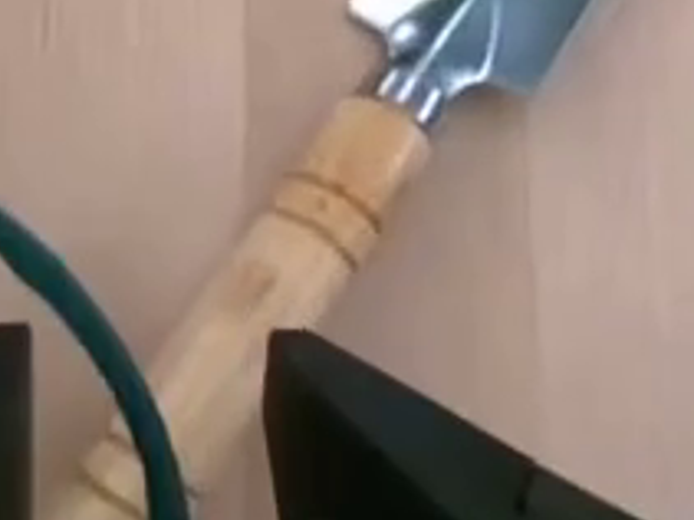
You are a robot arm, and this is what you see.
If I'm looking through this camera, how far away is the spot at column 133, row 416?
15.2 cm

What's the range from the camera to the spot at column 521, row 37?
18.5 cm

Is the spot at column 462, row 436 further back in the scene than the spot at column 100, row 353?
no

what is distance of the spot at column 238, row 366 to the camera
16.9 cm

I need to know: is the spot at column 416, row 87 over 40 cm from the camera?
no

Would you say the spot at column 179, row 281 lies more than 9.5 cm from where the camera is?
yes

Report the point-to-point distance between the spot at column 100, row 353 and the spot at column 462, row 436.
8.6 cm

